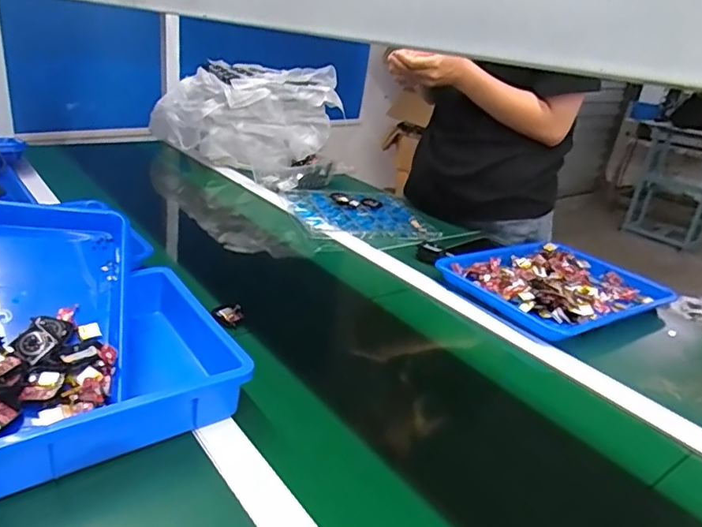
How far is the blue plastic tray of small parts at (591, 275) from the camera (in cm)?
87.4
